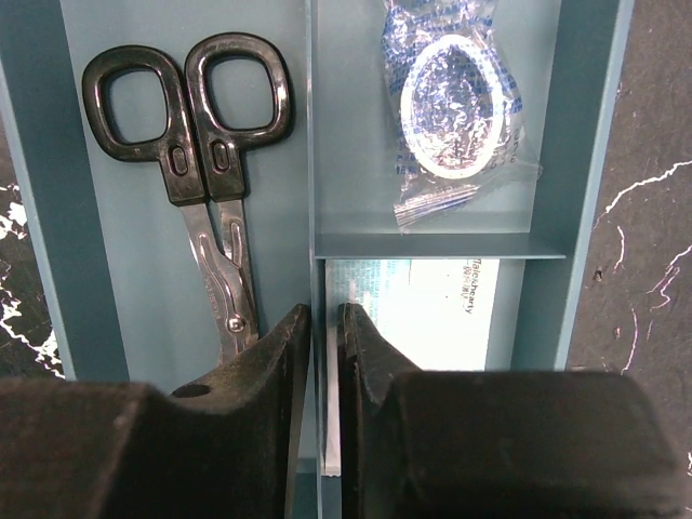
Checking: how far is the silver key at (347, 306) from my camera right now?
Not visible.
What's the camera's distance to the scissors at (195, 141)?
13.1 cm.
Need the closer of the point at (322, 429) and the point at (403, 109) to the camera.
The point at (403, 109).
